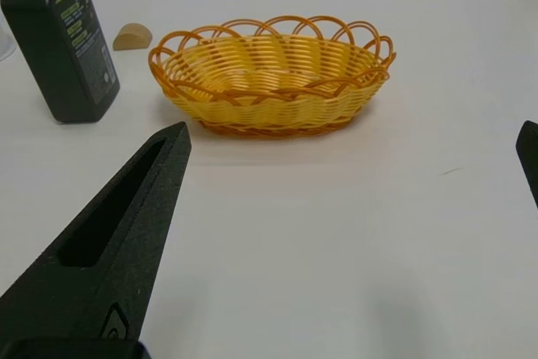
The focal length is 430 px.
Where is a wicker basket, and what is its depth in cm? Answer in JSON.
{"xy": [271, 76], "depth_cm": 35.6}
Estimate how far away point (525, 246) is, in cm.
23.5
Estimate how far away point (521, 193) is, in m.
0.268
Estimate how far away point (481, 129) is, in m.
0.325
